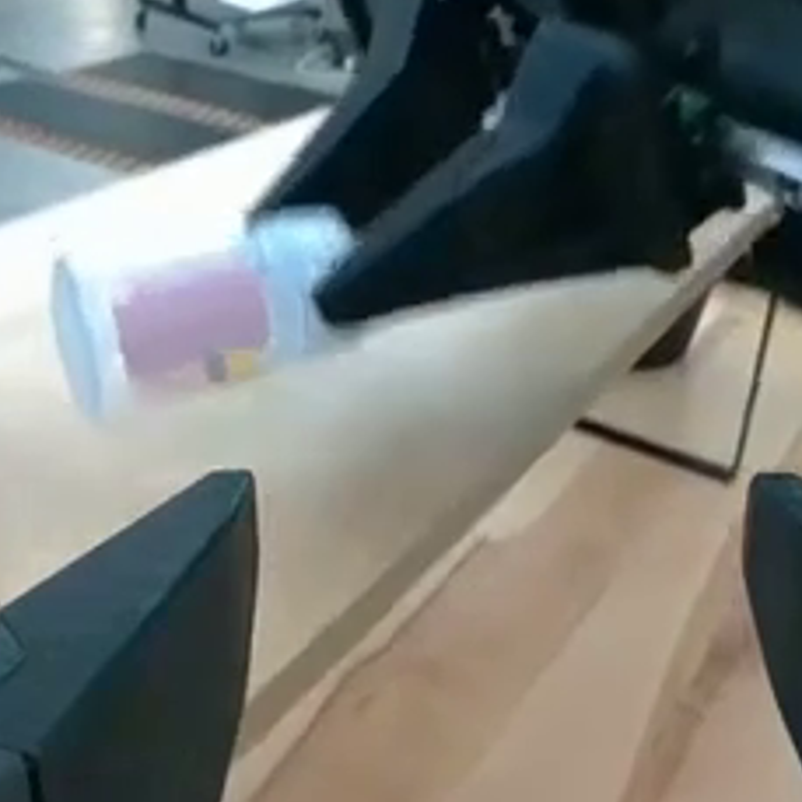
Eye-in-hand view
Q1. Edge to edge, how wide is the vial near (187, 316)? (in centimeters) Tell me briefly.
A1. Probably around 2.9 cm.

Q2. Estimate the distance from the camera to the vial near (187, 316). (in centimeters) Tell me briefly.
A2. 22.7 cm.

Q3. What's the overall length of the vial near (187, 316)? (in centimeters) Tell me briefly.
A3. It's 5.2 cm long.

